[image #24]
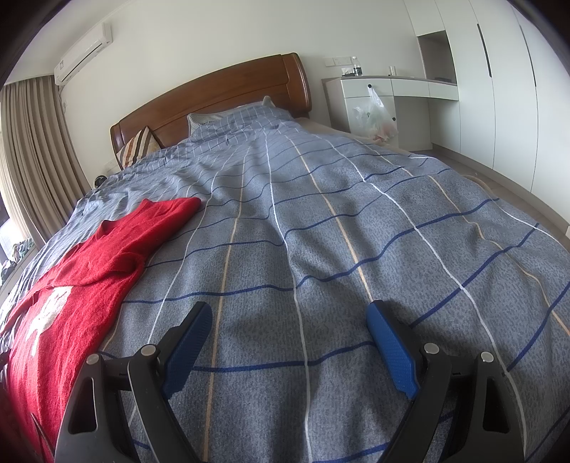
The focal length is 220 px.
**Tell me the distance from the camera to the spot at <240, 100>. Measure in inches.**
About 55.5 inches from the camera.

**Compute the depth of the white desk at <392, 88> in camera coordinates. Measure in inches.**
Close to 46.0 inches.

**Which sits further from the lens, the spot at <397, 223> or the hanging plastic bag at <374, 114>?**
The hanging plastic bag at <374, 114> is the more distant one.

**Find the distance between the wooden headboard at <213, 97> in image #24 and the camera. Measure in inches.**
53.8 inches.

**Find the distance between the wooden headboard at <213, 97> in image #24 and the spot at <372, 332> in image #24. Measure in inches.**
Roughly 73.0 inches in a straight line.

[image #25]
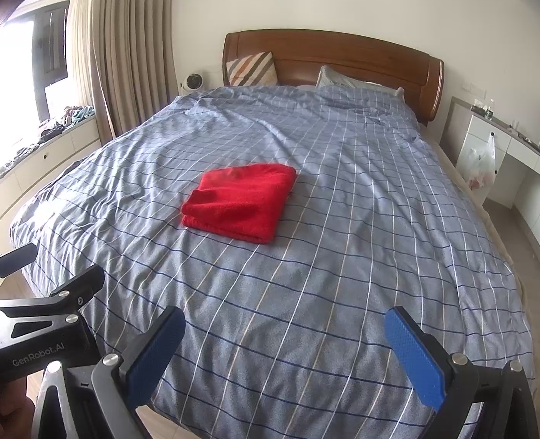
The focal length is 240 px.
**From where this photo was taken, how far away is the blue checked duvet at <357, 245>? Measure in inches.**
About 15.8 inches.

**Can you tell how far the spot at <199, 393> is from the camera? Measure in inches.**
I'd estimate 9.4 inches.

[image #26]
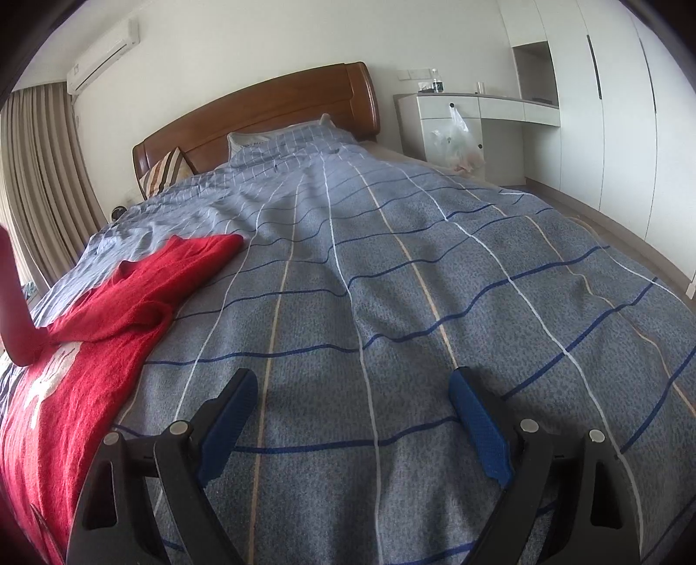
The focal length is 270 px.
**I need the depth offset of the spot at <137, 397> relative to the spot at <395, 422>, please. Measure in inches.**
Roughly 0.8 inches.

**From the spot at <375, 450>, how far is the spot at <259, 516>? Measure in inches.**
It comes to 2.0 inches.

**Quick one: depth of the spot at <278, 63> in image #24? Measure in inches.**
The spot at <278, 63> in image #24 sits about 51.2 inches away.

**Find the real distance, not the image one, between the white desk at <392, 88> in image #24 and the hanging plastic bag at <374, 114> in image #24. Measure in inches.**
About 11.4 inches, straight-line.

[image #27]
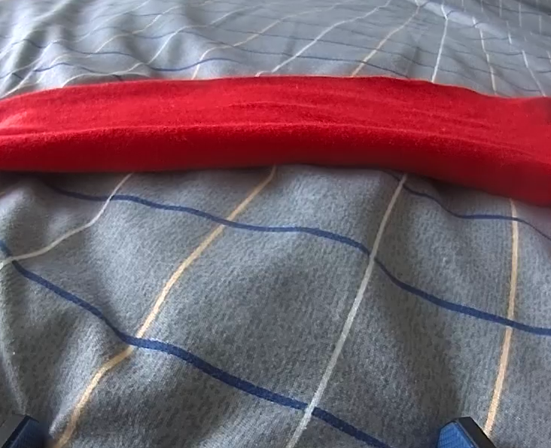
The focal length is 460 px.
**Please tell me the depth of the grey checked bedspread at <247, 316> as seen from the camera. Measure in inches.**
It's 4.5 inches away.

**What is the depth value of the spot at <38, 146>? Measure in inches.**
Around 6.2 inches.

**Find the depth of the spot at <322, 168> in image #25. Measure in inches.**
24.0 inches from the camera.

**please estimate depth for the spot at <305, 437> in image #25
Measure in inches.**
About 7.6 inches.

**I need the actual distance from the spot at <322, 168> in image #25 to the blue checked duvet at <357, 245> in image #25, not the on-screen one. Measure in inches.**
They're about 10.9 inches apart.

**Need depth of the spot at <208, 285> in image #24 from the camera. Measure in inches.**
Roughly 5.7 inches.

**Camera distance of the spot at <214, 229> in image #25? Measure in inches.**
The depth is 16.4 inches.

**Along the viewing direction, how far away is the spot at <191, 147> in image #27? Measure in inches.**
I'd say 6.5 inches.

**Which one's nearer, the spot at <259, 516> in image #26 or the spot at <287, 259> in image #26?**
The spot at <259, 516> in image #26, by the look of it.

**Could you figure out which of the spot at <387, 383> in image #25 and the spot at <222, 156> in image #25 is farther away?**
My answer is the spot at <222, 156> in image #25.

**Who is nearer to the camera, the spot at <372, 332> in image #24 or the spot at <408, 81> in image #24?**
The spot at <372, 332> in image #24 is the nearer one.

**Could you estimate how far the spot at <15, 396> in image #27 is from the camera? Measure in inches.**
Looks like 3.4 inches.

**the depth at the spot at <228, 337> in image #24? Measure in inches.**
4.3 inches from the camera.

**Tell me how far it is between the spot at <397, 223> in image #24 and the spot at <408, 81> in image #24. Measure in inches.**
70.5 inches or so.

